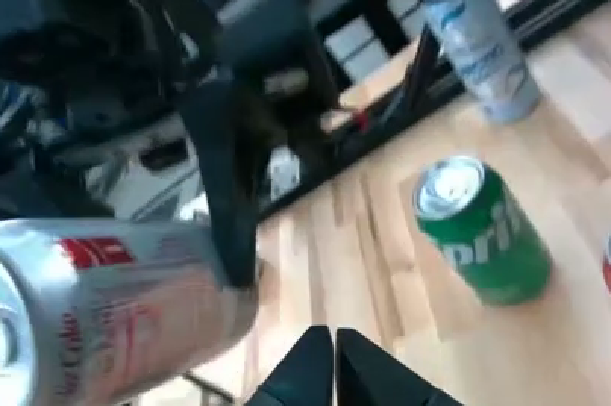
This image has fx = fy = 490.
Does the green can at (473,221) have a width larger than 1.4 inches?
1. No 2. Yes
2. Yes
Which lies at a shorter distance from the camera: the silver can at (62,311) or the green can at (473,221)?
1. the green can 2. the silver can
2. the silver can
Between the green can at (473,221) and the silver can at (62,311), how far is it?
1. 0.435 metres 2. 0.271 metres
2. 0.271 metres
